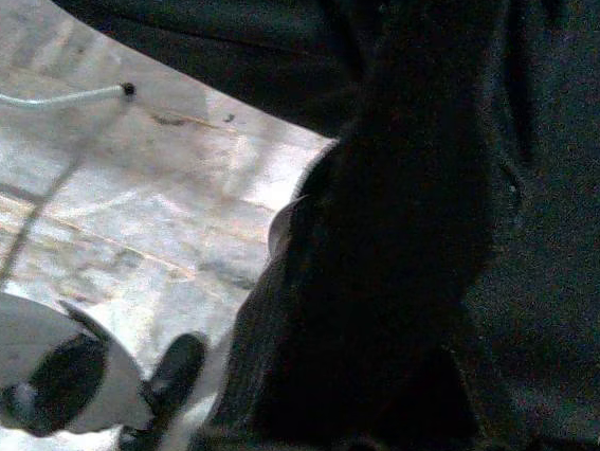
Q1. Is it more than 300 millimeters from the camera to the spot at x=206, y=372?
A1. yep

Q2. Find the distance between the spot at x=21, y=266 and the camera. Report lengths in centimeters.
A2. approximately 80.8 centimeters

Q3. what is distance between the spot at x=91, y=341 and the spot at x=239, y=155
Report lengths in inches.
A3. approximately 21.0 inches

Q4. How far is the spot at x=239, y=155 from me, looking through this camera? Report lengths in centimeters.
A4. approximately 85.2 centimeters

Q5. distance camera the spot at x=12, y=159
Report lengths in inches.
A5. approximately 36.1 inches

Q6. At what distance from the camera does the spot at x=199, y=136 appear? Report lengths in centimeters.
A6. approximately 88.2 centimeters

